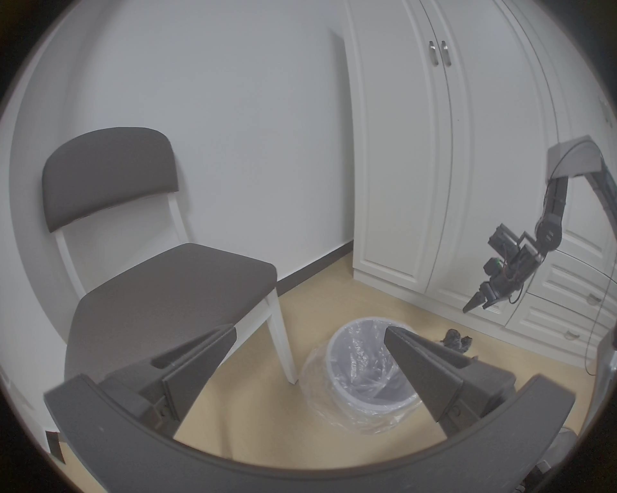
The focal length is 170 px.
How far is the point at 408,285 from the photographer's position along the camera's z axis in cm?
68.9

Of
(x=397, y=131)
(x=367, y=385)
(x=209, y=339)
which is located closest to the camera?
(x=209, y=339)

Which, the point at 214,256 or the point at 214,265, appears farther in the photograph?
the point at 214,256

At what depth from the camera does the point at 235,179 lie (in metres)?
0.55

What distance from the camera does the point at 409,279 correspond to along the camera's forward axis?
676 millimetres

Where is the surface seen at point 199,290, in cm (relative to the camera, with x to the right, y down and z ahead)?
(-16.5, 6.6, 21.9)

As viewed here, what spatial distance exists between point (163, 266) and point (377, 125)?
83.4cm

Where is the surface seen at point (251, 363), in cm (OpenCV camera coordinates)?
(-20.6, 42.2, 50.9)

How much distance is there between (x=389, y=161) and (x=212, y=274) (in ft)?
2.27

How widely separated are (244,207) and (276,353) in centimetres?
57.0

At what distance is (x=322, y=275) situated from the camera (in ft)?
3.34

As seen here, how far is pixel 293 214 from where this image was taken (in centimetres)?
79.6

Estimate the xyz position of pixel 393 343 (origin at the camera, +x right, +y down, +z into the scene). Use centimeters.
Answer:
(4.5, 5.2, 7.5)

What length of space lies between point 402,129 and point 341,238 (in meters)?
0.77

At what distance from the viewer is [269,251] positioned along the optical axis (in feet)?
2.46

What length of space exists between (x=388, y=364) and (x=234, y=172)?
0.77 m

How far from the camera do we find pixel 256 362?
1.673 feet

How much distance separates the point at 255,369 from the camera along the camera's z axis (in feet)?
1.59

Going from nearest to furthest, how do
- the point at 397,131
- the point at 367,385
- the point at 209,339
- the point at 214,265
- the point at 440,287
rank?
1. the point at 209,339
2. the point at 214,265
3. the point at 367,385
4. the point at 397,131
5. the point at 440,287

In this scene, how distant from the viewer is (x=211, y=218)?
532 mm

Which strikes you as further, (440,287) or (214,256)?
(440,287)

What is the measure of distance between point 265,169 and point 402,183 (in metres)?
0.55
